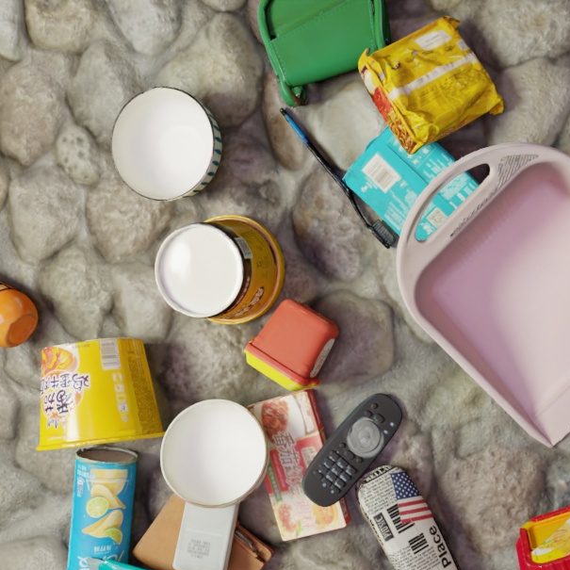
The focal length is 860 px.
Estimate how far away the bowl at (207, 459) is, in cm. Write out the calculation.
Opposite edges: (213, 399), (213, 507)
Physical size ≈ 11.4 cm
Apparent size = 507 - 399 = 108 px
Distance from the camera = focal length · physical size / apparent size = 860 · 11.4 / 108 = 90.8 cm
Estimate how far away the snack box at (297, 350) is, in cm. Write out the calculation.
Opposite edges: (315, 310), (271, 380)
Physical size ≈ 8.5 cm
Apparent size = √((315 - 271)² + (380 - 310)²) = 83 px
Distance from the camera = focal length · physical size / apparent size = 860 · 8.5 / 83 = 88.1 cm
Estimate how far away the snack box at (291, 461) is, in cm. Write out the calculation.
Opposite edges: (276, 397), (316, 534)
Physical size ≈ 15.5 cm
Apparent size = √((316 - 276)² + (534 - 397)²) = 143 px
Distance from the camera = focal length · physical size / apparent size = 860 · 15.5 / 143 = 93.2 cm
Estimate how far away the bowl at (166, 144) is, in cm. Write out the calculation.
Opposite edges: (166, 87), (166, 201)
Physical size ≈ 12.1 cm
Apparent size = 201 - 87 = 114 px
Distance from the camera = focal length · physical size / apparent size = 860 · 12.1 / 114 = 91.3 cm
